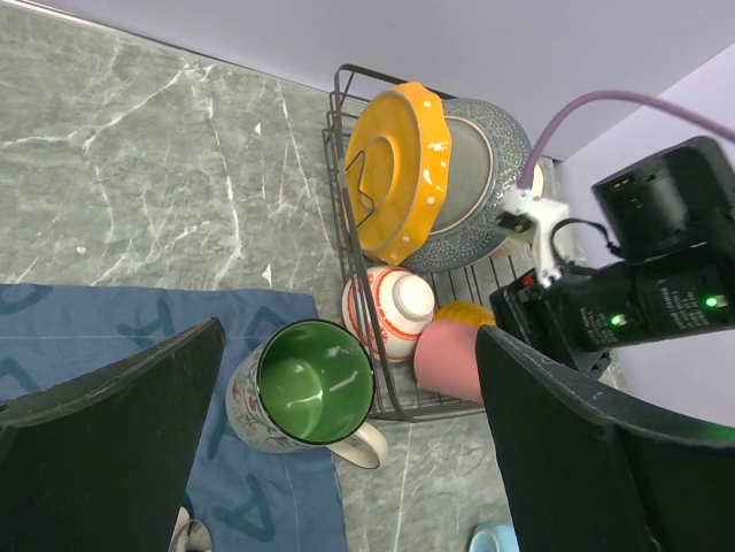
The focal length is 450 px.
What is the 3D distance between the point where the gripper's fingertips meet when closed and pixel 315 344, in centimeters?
28.0

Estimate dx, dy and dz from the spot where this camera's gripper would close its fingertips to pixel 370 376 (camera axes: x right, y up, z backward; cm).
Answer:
(1.0, -6.5, -23.3)

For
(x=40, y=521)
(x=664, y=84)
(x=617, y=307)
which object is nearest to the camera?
(x=40, y=521)

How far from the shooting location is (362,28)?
566 millimetres

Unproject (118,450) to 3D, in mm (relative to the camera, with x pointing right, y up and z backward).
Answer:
(-49, -34, -88)

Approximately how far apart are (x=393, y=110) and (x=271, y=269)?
214 mm

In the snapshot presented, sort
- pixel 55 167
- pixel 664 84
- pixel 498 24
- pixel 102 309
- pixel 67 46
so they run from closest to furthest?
pixel 102 309 → pixel 55 167 → pixel 67 46 → pixel 498 24 → pixel 664 84

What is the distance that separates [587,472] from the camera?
74 mm

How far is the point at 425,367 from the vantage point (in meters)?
0.463

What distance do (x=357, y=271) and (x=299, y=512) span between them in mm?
231

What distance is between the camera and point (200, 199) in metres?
0.489

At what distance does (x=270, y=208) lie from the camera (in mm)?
529

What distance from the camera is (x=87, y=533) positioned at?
0.080 m

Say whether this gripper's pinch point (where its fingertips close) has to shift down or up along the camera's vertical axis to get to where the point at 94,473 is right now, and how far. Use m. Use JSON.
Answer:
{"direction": "down", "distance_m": 0.018}

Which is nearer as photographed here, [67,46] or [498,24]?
[67,46]

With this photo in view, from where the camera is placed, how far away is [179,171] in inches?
19.27

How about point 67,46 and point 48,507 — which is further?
point 67,46

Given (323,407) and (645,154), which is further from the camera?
(645,154)

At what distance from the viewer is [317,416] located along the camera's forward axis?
0.446 meters

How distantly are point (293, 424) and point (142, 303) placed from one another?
0.183m

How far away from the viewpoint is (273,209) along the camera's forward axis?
0.530m

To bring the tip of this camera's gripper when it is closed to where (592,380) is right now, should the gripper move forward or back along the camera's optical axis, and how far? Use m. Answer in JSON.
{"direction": "back", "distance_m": 0.053}

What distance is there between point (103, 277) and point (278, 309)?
6.54 inches

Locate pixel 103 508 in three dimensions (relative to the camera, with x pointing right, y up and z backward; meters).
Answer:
(-0.049, -0.043, -0.083)

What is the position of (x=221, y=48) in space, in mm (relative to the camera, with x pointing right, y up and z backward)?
(-185, 293, -569)

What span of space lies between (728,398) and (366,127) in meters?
0.655

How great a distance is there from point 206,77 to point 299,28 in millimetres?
131
